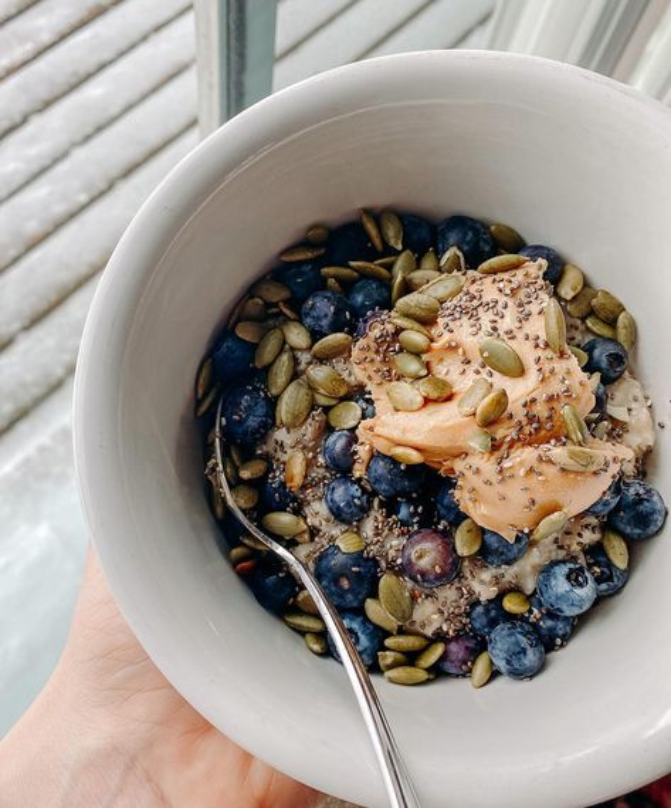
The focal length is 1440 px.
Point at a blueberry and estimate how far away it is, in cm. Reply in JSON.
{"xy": [247, 413], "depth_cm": 36.4}
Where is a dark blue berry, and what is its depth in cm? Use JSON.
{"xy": [346, 577], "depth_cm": 35.2}
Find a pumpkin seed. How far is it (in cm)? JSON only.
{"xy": [555, 327], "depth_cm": 34.9}
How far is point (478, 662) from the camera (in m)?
0.351
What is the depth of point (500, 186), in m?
0.374
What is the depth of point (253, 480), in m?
0.367
